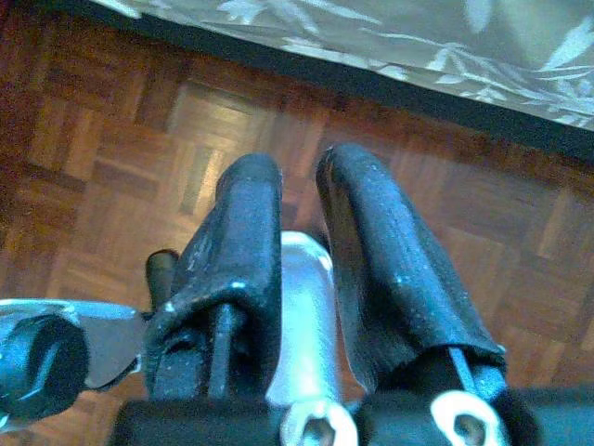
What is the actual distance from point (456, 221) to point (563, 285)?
8.85 inches

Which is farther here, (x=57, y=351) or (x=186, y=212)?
(x=186, y=212)

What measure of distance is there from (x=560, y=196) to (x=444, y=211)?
0.202 m

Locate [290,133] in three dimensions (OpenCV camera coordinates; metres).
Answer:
(-0.007, -0.152, 0.650)

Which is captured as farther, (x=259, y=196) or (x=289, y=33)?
(x=289, y=33)

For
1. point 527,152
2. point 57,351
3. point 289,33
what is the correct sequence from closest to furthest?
point 57,351 < point 289,33 < point 527,152

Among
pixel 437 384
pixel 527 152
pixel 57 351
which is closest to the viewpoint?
pixel 437 384

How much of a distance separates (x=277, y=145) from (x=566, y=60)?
0.424 metres

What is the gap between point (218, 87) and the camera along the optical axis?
2.138 feet

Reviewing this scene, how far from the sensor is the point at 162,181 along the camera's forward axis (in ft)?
2.192

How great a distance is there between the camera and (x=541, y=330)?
662 mm

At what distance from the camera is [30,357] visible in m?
0.280

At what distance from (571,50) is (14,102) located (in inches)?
32.79

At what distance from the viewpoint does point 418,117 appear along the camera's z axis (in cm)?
63.7

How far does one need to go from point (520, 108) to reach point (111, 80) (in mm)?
647

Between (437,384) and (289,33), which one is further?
(289,33)

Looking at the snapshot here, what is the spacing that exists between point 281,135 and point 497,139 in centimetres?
37.3

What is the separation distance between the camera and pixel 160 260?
0.650m

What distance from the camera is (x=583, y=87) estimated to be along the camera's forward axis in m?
0.367

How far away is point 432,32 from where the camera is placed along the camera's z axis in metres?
0.339

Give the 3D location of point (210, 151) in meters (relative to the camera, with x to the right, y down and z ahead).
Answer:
(-0.150, -0.121, 0.660)

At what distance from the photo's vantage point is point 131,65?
0.659 m

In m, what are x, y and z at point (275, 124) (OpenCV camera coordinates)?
(-0.035, -0.167, 0.650)
